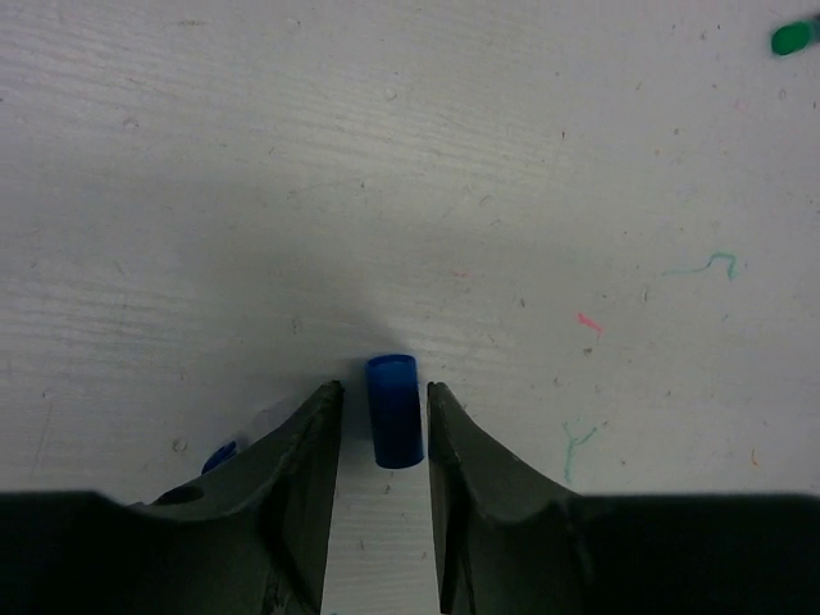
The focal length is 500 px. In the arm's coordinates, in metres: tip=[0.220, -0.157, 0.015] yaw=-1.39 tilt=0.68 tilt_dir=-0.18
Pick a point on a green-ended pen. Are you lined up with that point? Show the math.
Green-ended pen: at (796, 35)
Going straight down, the gripper lands at: (390, 393)
Gap right in the picture ≈ 0.141 m
Gap up in the picture ≈ 0.113 m
Picture right, in the arm's axes = (cos(yaw), sin(yaw)) = (cos(-1.39), sin(-1.39)) = (0.180, -0.984)
Picture up, in the arm's axes = (-sin(yaw), cos(yaw)) = (0.984, 0.180)
Move = gap right * picture right + gap up * picture up = 0.141 * (0.180, -0.984) + 0.113 * (0.984, 0.180) = (0.137, -0.118) m
New position = tip + move = (0.220, -0.157) + (0.137, -0.118) = (0.357, -0.275) m
Length of the move = sqrt(0.137^2 + (-0.118)^2) = 0.181 m
Lined up (within 0.02 m)? 0.181 >= 0.02, so no
